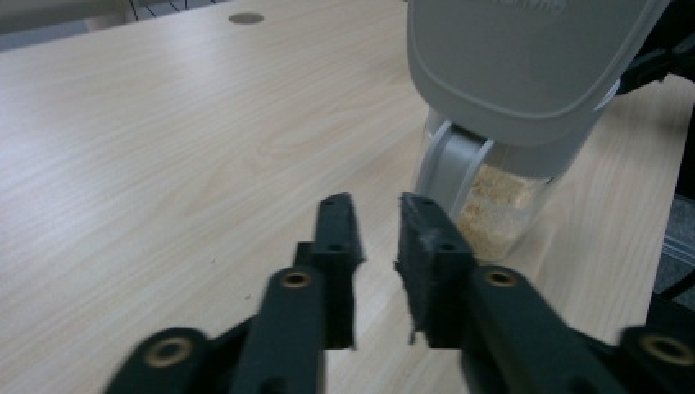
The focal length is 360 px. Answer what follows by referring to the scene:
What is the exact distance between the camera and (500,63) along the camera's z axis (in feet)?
0.401

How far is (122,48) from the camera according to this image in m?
0.392

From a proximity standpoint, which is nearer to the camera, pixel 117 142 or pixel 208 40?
pixel 117 142

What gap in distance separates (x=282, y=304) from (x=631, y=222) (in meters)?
0.277

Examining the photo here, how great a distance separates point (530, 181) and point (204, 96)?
0.940 ft

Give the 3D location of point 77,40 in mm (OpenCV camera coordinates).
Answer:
(-306, -178, 401)

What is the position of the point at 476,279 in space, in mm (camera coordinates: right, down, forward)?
(26, 17, 72)

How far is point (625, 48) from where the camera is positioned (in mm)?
101

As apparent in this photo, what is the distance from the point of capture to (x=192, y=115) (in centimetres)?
30.5

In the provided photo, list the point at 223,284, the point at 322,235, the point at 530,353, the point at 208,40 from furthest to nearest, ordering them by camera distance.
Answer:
1. the point at 208,40
2. the point at 223,284
3. the point at 322,235
4. the point at 530,353

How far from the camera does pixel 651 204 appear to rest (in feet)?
0.858

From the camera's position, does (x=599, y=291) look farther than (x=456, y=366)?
Yes

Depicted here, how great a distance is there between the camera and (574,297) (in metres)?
0.199

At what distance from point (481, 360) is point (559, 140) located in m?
0.117

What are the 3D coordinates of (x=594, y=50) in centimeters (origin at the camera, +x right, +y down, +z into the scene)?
(7.3, -4.4, 10.4)

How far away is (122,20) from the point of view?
1364 mm

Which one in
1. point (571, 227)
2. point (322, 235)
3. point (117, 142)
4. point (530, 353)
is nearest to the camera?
point (530, 353)

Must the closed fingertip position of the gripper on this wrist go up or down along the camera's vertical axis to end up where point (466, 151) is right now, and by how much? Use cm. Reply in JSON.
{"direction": "up", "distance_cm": 2.6}

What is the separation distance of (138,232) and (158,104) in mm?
153

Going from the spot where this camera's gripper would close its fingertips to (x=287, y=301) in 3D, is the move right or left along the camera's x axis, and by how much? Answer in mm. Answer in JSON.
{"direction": "left", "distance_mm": 21}

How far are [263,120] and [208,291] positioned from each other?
0.166 meters

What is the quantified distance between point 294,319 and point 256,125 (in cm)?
26.1

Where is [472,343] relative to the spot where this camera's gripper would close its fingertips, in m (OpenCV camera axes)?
(0.016, 0.023, -0.040)

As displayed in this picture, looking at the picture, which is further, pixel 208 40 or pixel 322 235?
pixel 208 40

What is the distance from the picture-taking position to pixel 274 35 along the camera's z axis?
0.449 m

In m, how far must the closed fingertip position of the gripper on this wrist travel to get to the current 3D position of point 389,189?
0.143

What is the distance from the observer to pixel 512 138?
134 millimetres
